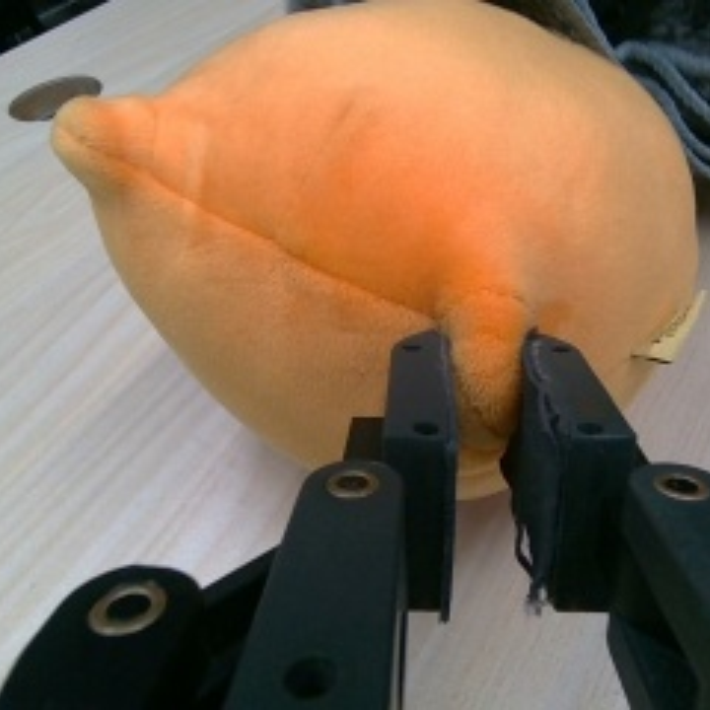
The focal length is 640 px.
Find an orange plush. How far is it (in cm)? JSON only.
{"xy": [480, 368], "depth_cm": 9.6}
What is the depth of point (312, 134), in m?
0.121
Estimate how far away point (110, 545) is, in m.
0.171
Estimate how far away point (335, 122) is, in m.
0.121
